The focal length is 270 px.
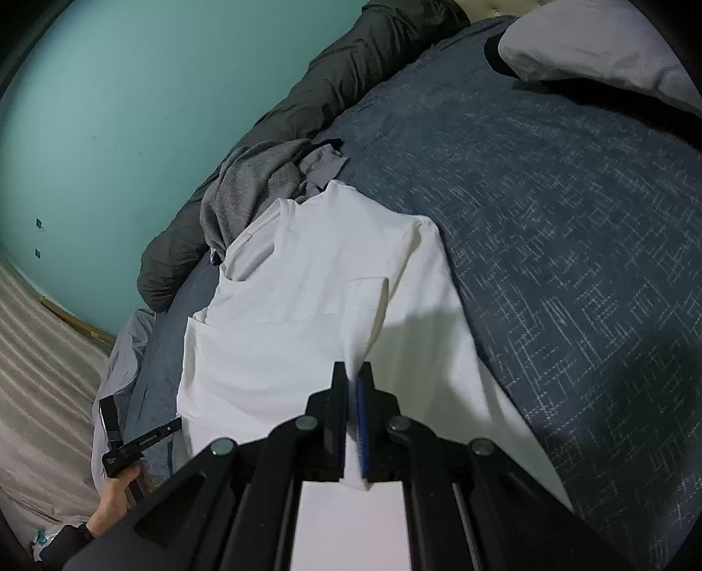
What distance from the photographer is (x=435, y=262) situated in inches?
7.45

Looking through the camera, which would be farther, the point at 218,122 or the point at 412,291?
the point at 218,122

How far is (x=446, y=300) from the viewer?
0.548 ft

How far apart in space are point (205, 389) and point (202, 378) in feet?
0.083

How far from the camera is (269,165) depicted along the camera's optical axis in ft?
1.527

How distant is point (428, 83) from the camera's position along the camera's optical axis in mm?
411

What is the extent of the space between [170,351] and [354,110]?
2.884 ft

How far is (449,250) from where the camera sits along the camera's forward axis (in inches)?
7.83

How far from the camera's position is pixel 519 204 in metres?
0.168

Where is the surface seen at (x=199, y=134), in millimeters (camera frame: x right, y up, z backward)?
(-648, 713, -851)

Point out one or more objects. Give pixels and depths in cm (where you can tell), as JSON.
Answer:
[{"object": "pillow", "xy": [592, 44]}, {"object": "shirt", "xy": [316, 308], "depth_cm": 25.6}]

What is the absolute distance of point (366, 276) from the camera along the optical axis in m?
0.231

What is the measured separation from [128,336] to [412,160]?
4.983 feet

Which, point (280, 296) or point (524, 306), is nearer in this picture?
point (524, 306)

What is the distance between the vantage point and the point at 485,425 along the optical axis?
0.360 feet

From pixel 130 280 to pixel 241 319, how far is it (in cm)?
143.6

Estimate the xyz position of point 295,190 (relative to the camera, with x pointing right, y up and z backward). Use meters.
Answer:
(-0.104, 0.206, -0.462)

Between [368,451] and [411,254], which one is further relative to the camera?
[411,254]
